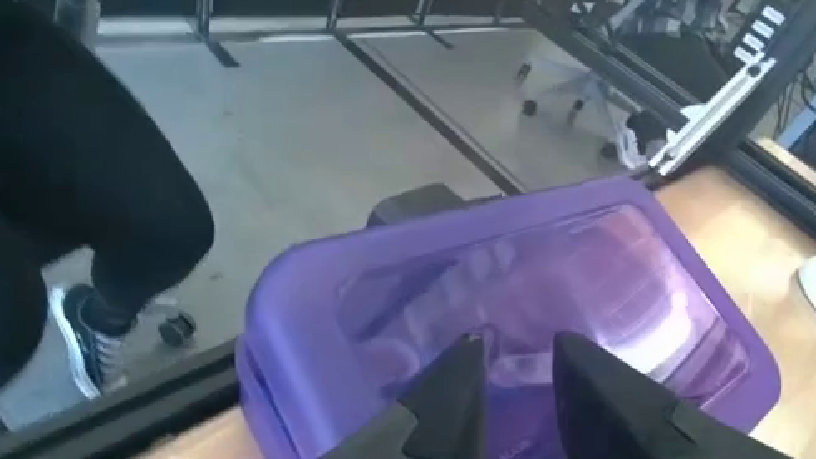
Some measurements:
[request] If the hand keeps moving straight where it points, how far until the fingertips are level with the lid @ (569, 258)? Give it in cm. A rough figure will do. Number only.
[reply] 9
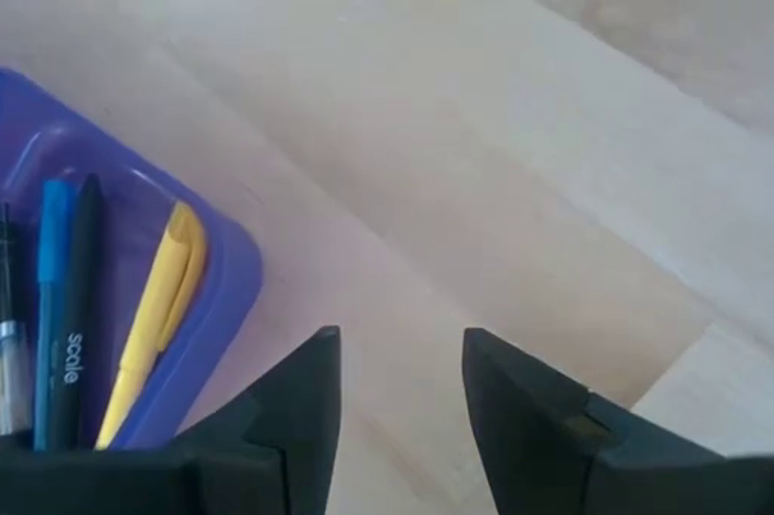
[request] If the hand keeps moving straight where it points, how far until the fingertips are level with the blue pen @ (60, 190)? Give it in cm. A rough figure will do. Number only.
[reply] 10
